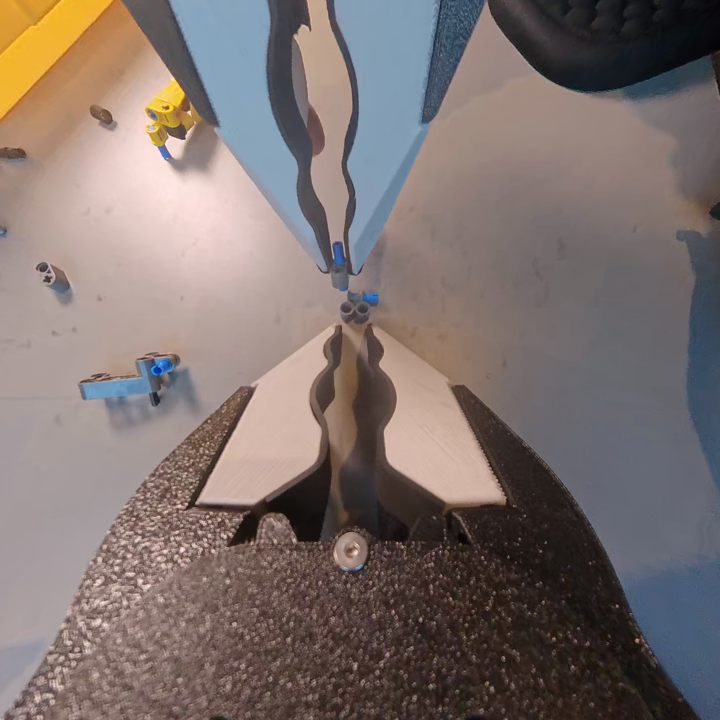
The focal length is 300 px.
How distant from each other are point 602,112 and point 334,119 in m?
0.165

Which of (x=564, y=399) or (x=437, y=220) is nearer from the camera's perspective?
(x=564, y=399)

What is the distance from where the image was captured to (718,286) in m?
0.159

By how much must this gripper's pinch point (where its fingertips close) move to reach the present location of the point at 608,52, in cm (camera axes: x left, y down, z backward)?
(-14.7, -16.7, -2.6)

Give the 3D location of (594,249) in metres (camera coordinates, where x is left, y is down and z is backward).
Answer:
(-0.128, -0.060, -0.165)

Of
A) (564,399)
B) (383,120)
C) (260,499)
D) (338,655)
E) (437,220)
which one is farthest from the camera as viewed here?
(437,220)

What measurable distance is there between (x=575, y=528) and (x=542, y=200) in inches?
7.08

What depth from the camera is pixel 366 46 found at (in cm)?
7.4

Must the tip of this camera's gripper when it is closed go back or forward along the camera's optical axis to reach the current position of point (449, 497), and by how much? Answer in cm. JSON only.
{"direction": "back", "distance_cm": 8.8}

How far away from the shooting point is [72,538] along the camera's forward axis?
133 millimetres

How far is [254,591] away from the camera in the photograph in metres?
0.047

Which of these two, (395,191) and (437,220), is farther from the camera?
(437,220)

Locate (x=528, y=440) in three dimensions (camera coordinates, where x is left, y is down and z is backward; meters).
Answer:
(-0.079, 0.038, -0.142)

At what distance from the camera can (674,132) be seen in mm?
183

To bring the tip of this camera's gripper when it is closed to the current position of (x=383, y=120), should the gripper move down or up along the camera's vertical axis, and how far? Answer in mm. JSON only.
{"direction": "up", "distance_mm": 54}

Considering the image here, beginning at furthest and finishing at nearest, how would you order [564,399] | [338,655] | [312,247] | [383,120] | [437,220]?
[437,220] > [564,399] > [312,247] > [383,120] > [338,655]

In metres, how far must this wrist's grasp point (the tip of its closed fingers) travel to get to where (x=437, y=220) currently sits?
0.080

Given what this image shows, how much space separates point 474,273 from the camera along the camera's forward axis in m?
0.163

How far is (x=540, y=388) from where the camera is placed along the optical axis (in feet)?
0.486

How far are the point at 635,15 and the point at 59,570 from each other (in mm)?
415

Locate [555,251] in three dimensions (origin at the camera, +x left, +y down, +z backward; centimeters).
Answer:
(-10.7, -5.9, -16.5)

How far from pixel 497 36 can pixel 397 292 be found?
19.8 cm

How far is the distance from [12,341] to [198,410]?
0.105 m

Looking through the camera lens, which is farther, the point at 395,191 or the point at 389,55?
the point at 395,191

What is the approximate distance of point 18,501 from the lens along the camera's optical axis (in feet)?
0.448

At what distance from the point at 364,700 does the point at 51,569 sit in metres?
0.169

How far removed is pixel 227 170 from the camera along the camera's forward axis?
0.179 metres
